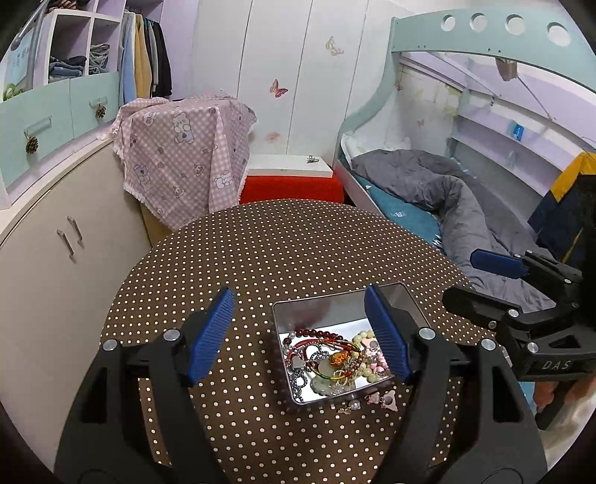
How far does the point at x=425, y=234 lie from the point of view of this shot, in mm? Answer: Roughly 942 mm.
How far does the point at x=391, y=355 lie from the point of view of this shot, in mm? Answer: Roughly 74 mm.
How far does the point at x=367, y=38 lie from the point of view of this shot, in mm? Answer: Roughly 1149 mm.
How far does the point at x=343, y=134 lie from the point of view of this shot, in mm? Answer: Roughly 1567 mm.
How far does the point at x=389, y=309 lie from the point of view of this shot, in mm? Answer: Roughly 92 mm.
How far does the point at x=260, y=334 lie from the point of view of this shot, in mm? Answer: Roughly 229 mm.
